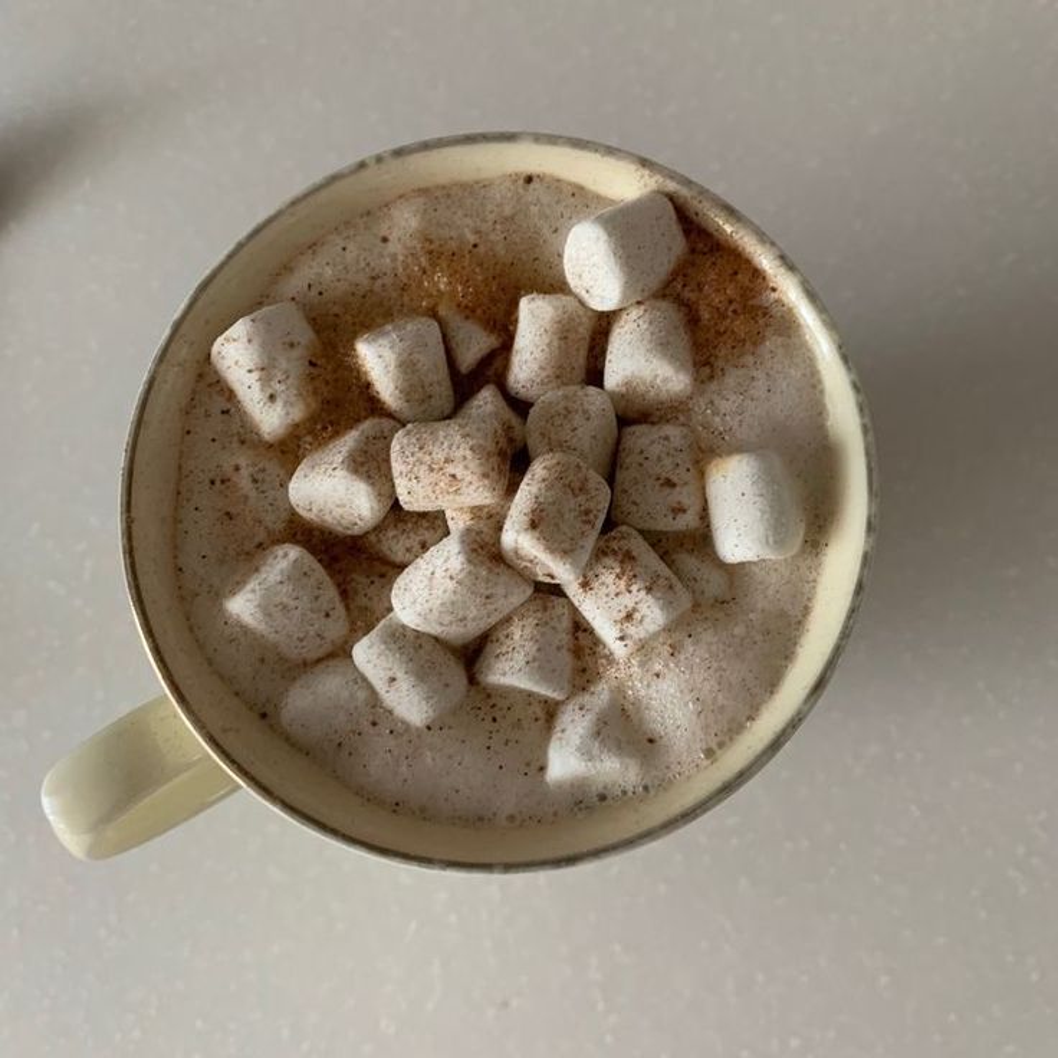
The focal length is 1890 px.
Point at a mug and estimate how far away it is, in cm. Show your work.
Location: (266, 765)
Edge pixels: (53, 828), (801, 276)
Span in the image = sqrt((801 - 53)^2 + (828 - 276)^2) = 930 px
Physical span ≈ 11.2 cm
Distance from the camera = focal length * physical span / span in the image = 1890 * 11.2 / 930 = 22.8 cm
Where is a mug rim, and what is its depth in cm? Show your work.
Location: (702, 804)
Edge pixels: (190, 723), (817, 304)
Span in the image = sqrt((817 - 190)^2 + (723 - 304)^2) = 754 px
Physical span ≈ 8.9 cm
Distance from the camera = focal length * physical span / span in the image = 1890 * 8.9 / 754 = 22.3 cm
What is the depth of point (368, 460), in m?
0.229
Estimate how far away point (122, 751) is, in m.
0.222
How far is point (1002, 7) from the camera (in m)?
0.270
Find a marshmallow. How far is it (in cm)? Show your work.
Location: (269, 367)
Edge pixels: (265, 308), (278, 440)
Span in the image = sqrt((278 - 265)^2 + (440 - 308)^2) = 133 px
Physical span ≈ 1.6 cm
Distance from the camera = focal length * physical span / span in the image = 1890 * 1.6 / 133 = 22.7 cm
